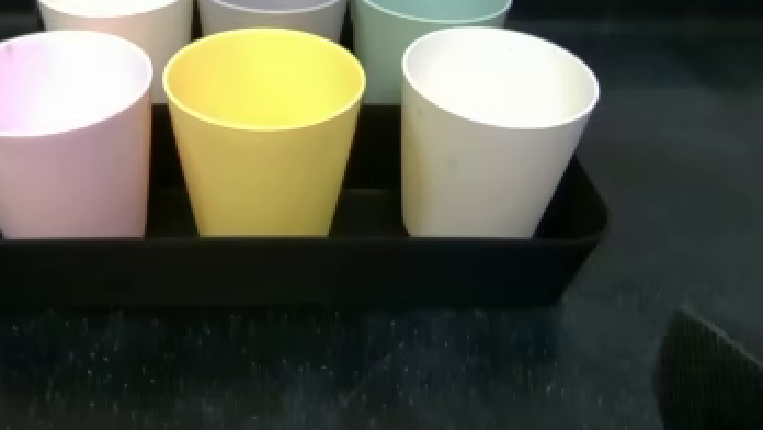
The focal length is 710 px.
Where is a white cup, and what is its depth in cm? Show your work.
Pixel: (500, 95)
Edges: (496, 235), (500, 29)
Size in the image = √((500 − 496)² + (235 − 29)²) = 206 px
Real size ≈ 8.3 cm
Depth = focal length × real size ÷ size in the image = 710 × 8.3 ÷ 206 = 28.6 cm
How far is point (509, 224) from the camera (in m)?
0.27
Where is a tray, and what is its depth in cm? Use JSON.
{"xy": [369, 266], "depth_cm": 26.4}
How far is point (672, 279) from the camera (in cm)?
30.3
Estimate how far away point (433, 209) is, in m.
0.28
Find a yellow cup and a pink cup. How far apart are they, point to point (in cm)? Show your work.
Yellow cup: at (266, 84), depth ≈ 29.4 cm
Pink cup: at (47, 102), depth ≈ 28.1 cm
Gap across the image ≈ 8.7 cm
Depth gap = 29.4 − 28.1 = 1.3 cm
Straight-line distance = √(gap across the image² + depth gap²) = √(8.7² + 1.3²) = 8.8 cm
